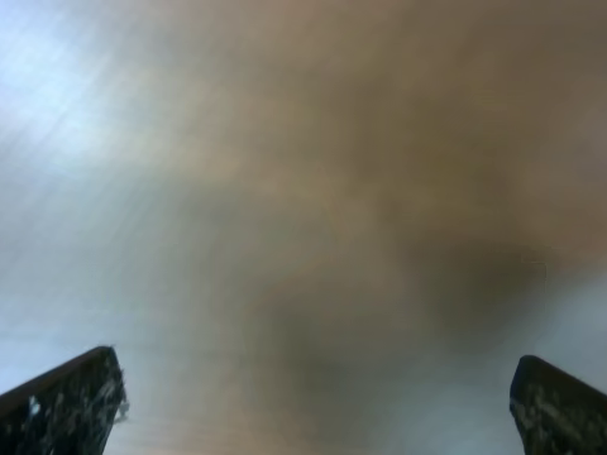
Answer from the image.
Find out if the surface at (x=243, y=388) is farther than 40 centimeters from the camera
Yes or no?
No

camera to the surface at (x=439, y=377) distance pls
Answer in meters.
About 0.210 meters

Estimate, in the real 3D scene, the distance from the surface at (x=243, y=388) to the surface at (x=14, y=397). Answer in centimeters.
About 13.9 centimeters

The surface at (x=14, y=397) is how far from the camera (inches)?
About 2.7 inches

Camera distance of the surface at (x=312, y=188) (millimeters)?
About 192 millimeters

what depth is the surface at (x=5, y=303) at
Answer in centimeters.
About 18.1 centimeters

